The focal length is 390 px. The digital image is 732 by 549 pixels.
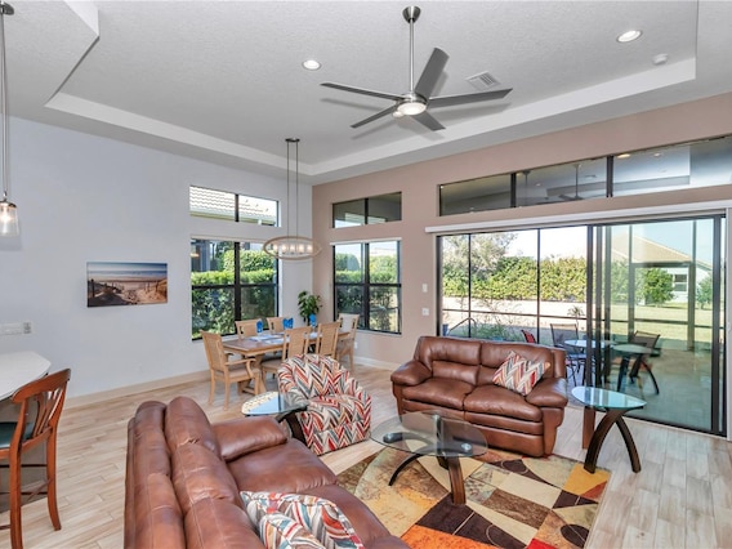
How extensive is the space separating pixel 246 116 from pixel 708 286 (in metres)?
5.64

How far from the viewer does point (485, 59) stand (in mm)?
3693

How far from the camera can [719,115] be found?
13.0ft

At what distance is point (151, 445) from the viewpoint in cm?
181

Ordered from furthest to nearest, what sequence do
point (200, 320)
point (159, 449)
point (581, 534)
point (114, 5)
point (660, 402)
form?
point (200, 320), point (660, 402), point (114, 5), point (581, 534), point (159, 449)

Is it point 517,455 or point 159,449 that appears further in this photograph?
point 517,455

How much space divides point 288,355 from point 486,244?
333 centimetres

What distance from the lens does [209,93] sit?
4339 mm

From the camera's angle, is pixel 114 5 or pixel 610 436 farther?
pixel 610 436

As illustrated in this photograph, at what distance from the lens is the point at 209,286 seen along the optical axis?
6.44 metres

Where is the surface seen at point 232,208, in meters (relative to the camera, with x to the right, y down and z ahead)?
(-2.32, -1.16, 6.76)

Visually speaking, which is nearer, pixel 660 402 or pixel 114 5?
pixel 114 5

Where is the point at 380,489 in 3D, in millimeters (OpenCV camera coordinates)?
(115, 1663, 3006)

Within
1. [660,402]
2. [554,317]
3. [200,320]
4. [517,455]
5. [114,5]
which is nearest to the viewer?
[114,5]

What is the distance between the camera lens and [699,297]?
4.09 meters

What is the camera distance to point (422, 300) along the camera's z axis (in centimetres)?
642

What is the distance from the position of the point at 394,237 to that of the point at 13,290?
17.0 ft

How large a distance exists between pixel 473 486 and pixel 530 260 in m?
3.37

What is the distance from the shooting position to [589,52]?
354 cm

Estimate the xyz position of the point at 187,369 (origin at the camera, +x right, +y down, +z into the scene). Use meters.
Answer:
(-2.78, 1.47, 6.05)

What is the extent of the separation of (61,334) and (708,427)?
24.4 ft

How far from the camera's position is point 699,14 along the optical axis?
2.68 meters

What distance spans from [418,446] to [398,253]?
4335 mm
